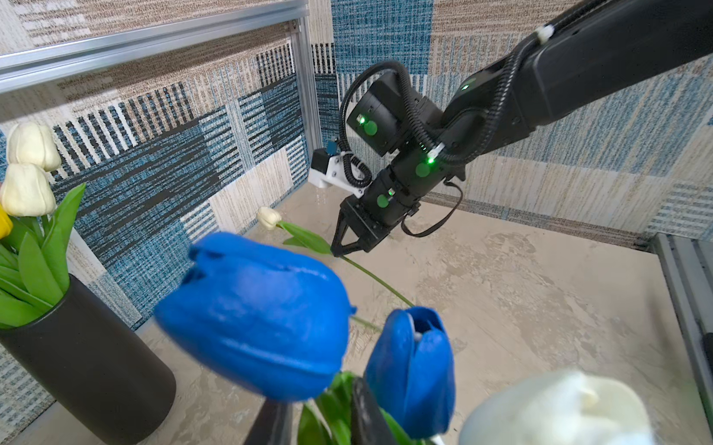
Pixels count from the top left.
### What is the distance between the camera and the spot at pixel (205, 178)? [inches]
Approx. 21.8 inches.

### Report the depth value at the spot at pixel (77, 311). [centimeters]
Approx. 24.9 centimeters.

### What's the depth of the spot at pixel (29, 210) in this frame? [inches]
Approx. 8.1 inches.

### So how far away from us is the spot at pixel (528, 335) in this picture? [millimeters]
Approx. 447 millimeters.

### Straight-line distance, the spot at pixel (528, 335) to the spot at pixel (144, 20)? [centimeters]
Approx. 70.4 centimeters.

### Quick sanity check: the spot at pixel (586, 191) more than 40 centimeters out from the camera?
Yes.

